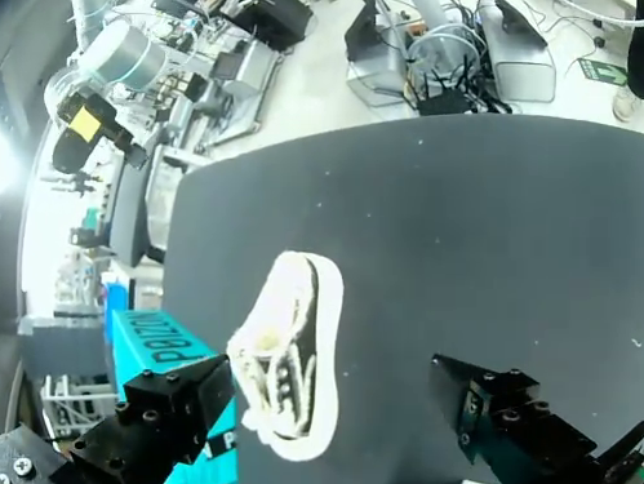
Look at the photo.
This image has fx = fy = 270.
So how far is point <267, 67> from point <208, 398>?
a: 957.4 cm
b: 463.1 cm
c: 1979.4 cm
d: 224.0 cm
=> d
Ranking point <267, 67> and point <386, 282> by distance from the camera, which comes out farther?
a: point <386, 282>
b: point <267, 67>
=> b
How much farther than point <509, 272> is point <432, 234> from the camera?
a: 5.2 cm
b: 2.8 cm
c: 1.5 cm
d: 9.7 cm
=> a
